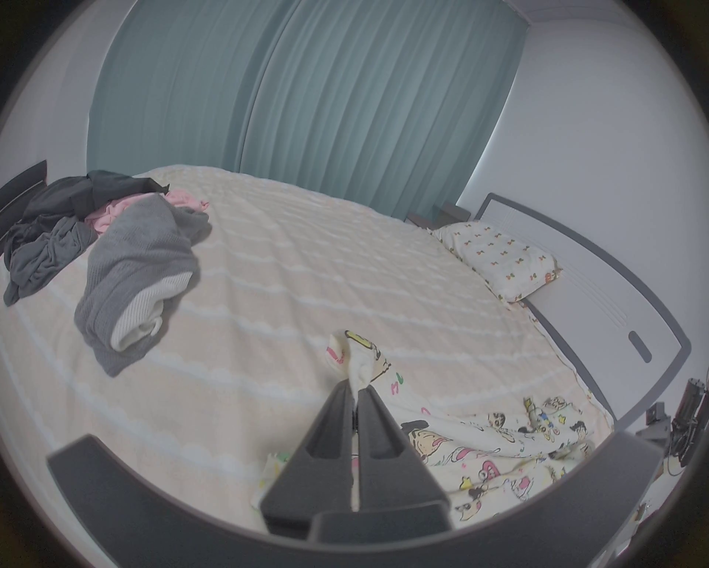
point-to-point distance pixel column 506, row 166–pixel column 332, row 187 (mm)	1265
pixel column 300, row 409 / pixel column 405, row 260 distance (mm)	518
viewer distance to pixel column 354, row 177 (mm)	1240
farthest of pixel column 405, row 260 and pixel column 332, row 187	pixel column 332, row 187
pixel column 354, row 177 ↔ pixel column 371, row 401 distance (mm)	1413
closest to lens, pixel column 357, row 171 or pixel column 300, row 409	pixel column 300, row 409
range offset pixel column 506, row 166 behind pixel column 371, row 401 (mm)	908
